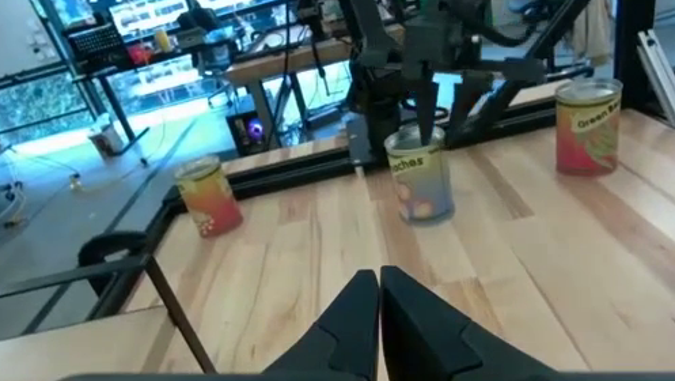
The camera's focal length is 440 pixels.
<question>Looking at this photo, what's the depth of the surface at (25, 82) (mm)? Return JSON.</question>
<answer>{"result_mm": 3956}</answer>
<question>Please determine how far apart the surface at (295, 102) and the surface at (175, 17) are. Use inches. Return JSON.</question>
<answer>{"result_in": 65.4}</answer>
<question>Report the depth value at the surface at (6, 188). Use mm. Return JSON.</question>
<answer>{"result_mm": 3554}</answer>
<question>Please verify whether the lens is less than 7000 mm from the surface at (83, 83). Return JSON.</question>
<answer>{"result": true}</answer>
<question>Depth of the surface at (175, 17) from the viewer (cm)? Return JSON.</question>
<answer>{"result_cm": 375.5}</answer>
